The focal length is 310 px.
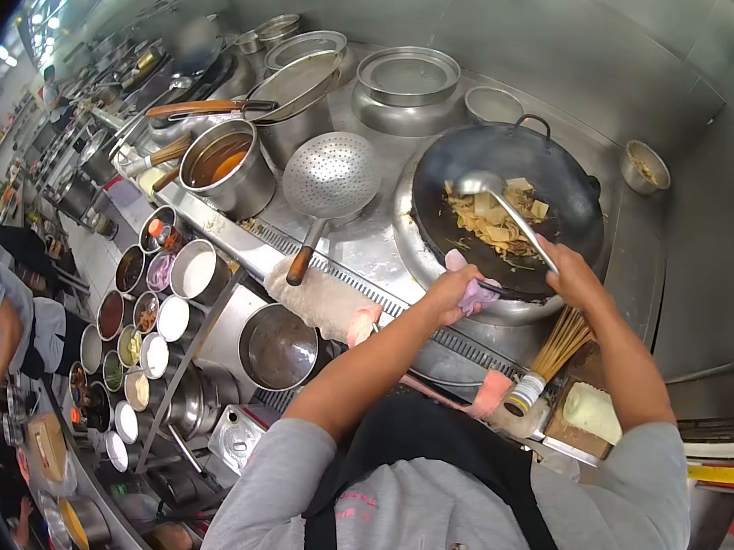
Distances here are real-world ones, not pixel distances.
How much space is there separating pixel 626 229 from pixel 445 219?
0.558 metres

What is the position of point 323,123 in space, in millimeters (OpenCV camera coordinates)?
(-131, -423, 779)

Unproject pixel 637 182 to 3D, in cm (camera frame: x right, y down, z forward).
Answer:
(82.1, -30.5, 63.0)

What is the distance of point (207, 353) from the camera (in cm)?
123.7

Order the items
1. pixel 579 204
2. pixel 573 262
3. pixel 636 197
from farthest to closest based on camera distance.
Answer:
1. pixel 636 197
2. pixel 579 204
3. pixel 573 262

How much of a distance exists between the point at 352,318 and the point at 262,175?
1.528 feet

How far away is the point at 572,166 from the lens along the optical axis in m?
0.593

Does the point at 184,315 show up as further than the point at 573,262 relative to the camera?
Yes

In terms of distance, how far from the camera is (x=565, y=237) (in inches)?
23.12

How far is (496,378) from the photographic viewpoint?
0.540 meters

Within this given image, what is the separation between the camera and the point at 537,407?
516mm

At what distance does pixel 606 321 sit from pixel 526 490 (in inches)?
10.77

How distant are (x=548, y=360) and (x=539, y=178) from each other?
443 mm

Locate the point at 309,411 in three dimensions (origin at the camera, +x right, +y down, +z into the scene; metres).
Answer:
(-0.071, 0.160, 0.332)

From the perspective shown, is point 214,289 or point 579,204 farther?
point 214,289

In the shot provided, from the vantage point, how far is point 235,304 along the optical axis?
1334mm

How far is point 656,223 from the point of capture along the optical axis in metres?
0.606

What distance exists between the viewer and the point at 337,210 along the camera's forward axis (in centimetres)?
74.4

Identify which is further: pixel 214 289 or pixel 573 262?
pixel 214 289

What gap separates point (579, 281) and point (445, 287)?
8.43 inches

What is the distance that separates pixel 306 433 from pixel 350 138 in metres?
0.711

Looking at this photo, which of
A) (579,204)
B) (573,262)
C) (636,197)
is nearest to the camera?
(573,262)

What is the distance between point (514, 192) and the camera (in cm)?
65.6
